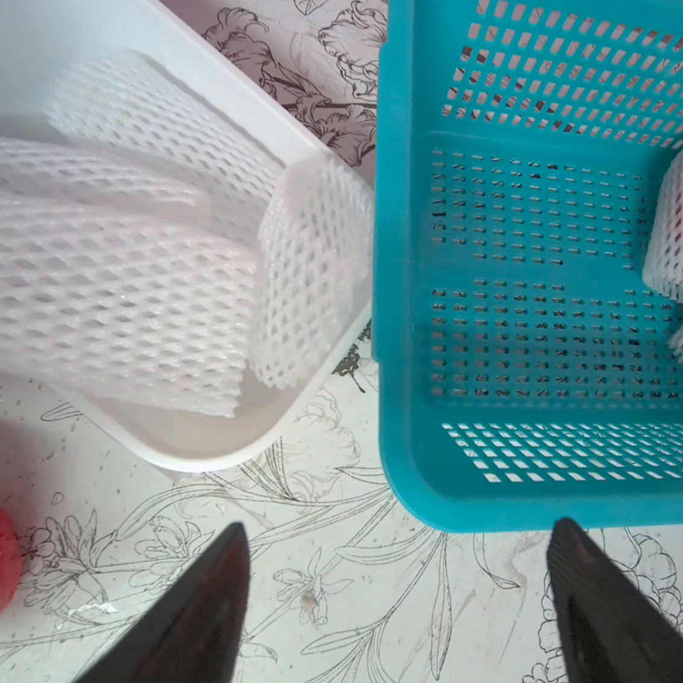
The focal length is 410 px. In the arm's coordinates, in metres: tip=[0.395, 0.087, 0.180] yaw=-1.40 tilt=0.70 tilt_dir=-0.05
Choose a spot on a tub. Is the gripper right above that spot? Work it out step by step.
Tub: at (19, 23)
Going straight down, the gripper lands at: (352, 460)
Offset right in the picture ≈ -0.183 m
Offset up in the picture ≈ 0.208 m
Picture right, in the arm's axes = (cos(yaw), sin(yaw)) = (cos(-1.40), sin(-1.40)) = (0.170, -0.985)
Picture up, in the arm's axes = (-sin(yaw), cos(yaw)) = (0.985, 0.170)
Move = offset right × picture right + offset up × picture up = -0.183 × (0.170, -0.985) + 0.208 × (0.985, 0.170) = (0.174, 0.216) m
Goal = tip + move = (0.395, 0.087) + (0.174, 0.216) = (0.569, 0.303) m
Length of the move = √(0.174² + 0.216²) = 0.277 m
Lined up (within 0.02 m)? 0.277 ≥ 0.02, so no
